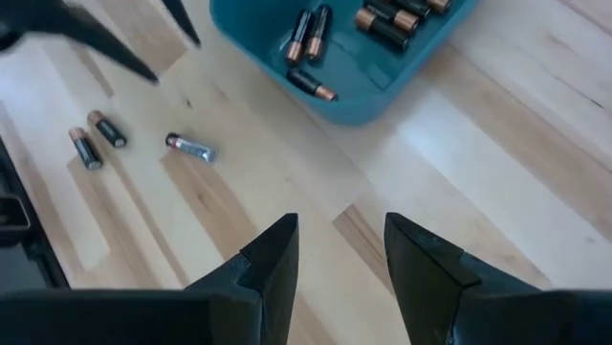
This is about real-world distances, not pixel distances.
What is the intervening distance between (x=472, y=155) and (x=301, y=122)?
137mm

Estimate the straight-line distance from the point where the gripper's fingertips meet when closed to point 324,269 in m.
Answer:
0.14

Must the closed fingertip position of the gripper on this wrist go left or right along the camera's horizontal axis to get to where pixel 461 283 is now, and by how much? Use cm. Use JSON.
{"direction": "right", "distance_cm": 1.9}

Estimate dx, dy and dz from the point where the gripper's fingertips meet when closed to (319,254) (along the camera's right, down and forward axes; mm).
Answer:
(-3, 42, 132)

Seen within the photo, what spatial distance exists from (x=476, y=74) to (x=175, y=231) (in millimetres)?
283

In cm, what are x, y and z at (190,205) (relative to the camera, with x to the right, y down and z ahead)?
(-10.7, 2.6, 27.8)

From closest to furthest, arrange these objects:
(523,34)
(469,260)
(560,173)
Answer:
1. (469,260)
2. (560,173)
3. (523,34)

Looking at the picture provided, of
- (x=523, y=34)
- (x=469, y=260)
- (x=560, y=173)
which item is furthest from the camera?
(x=523, y=34)

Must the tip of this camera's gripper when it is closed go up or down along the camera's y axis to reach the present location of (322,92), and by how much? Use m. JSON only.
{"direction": "up", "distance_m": 0.086}

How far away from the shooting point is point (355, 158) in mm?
250

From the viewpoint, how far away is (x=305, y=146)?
0.26 m

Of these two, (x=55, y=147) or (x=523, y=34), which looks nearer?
(x=523, y=34)

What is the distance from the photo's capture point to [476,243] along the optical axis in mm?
216

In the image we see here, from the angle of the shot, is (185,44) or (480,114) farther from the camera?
(185,44)

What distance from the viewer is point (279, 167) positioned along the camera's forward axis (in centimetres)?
26.4

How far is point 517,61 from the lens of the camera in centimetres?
23.3

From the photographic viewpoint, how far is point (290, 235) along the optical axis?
86 mm

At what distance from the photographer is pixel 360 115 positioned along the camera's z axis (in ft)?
0.72

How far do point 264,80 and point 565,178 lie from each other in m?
0.25

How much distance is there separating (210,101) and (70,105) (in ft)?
0.58

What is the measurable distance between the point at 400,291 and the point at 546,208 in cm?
18.1

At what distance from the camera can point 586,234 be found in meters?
0.20

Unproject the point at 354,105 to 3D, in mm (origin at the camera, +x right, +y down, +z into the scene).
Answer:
(28, -44, 196)

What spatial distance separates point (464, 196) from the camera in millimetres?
224

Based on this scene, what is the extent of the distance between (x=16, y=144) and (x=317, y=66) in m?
0.35

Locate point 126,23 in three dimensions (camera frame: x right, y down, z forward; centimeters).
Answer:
(-20.4, -17.0, 34.2)
